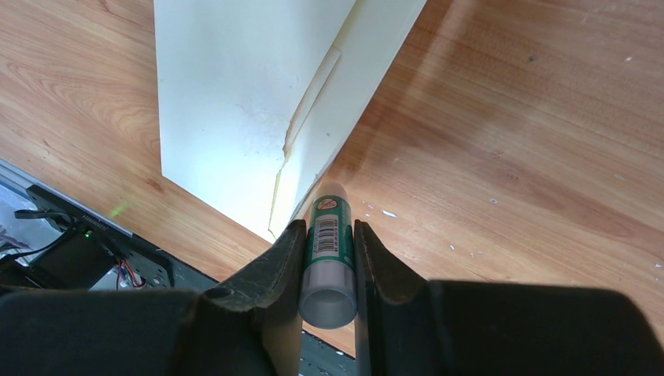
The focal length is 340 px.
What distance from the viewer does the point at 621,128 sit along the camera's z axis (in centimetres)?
11.3

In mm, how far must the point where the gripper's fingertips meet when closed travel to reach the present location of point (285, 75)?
71

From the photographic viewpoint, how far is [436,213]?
6.74 inches

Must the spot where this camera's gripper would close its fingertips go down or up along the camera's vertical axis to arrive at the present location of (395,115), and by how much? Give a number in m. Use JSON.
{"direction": "up", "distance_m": 0.049}

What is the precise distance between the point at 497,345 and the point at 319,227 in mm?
105

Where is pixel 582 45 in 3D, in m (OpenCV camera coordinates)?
(0.079, -0.043, 0.103)

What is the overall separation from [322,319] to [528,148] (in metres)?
0.10

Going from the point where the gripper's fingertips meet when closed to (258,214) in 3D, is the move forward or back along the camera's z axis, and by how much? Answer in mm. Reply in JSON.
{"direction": "forward", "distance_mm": 90}

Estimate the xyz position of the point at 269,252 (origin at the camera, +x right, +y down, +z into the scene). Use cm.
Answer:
(-1.8, 2.0, 10.2)

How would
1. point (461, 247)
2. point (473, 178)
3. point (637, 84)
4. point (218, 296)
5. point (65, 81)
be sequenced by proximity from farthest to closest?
point (65, 81)
point (461, 247)
point (473, 178)
point (637, 84)
point (218, 296)

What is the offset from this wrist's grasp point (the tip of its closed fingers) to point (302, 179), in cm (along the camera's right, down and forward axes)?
(-0.9, -2.2, 4.7)

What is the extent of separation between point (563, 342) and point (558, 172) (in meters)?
0.12

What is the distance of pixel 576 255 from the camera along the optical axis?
0.15 metres

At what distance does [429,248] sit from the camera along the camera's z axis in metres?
0.19

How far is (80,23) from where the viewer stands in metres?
0.19

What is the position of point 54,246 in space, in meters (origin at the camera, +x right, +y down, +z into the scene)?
(-0.296, 0.065, 0.358)

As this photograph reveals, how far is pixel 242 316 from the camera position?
4.8cm

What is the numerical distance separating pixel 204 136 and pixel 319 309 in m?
0.14

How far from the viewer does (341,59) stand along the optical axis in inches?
5.47

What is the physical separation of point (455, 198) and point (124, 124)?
0.23 meters

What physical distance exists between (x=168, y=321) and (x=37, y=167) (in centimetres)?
44.6

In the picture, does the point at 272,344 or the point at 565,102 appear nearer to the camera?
the point at 272,344

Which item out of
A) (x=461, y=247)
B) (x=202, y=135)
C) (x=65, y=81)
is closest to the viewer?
(x=461, y=247)

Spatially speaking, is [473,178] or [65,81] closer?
[473,178]

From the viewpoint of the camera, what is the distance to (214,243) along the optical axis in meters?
0.30

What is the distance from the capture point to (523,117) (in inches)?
4.88
